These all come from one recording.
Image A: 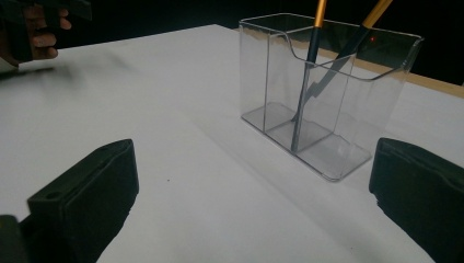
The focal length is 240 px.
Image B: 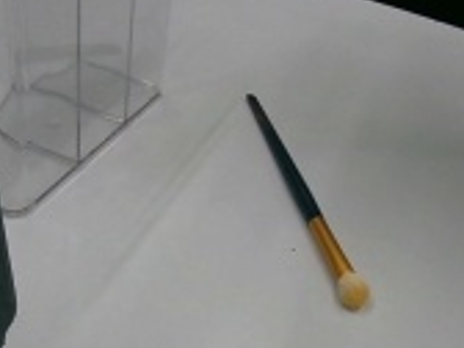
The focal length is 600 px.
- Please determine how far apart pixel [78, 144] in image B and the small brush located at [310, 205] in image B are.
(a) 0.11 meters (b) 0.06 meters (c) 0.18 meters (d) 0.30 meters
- a
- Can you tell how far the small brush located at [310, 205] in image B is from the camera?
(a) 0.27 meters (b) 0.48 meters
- a
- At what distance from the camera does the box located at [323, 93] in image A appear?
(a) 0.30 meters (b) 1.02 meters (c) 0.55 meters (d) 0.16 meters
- d
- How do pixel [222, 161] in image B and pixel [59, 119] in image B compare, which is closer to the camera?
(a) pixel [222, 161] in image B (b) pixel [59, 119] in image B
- b
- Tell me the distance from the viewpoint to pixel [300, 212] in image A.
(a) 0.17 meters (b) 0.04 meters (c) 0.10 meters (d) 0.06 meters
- a
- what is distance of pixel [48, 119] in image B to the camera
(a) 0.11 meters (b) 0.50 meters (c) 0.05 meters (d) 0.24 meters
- d
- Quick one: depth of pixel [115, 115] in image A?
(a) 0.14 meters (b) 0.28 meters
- b
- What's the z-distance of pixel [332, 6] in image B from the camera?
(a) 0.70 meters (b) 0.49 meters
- b
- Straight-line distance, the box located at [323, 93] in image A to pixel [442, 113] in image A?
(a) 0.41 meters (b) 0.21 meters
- b
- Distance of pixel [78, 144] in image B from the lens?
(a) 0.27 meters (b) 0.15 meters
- a
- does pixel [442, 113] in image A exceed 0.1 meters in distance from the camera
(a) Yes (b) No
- a
